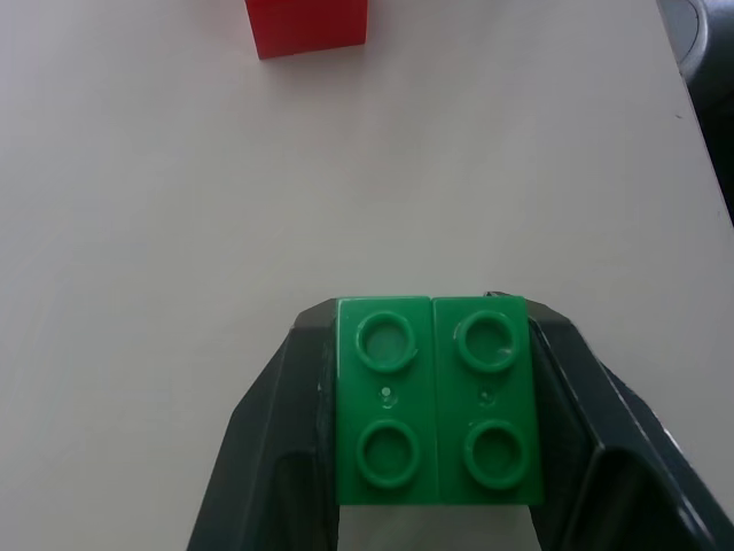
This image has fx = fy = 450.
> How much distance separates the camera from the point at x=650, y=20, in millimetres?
About 145 millimetres.
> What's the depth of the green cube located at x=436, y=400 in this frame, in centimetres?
About 7.0 centimetres.
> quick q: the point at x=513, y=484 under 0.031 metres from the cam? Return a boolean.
False
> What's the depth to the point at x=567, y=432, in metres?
About 0.061 metres.
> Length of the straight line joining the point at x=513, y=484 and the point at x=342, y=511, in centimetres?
About 3.6 centimetres.
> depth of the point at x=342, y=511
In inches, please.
About 3.4 inches.
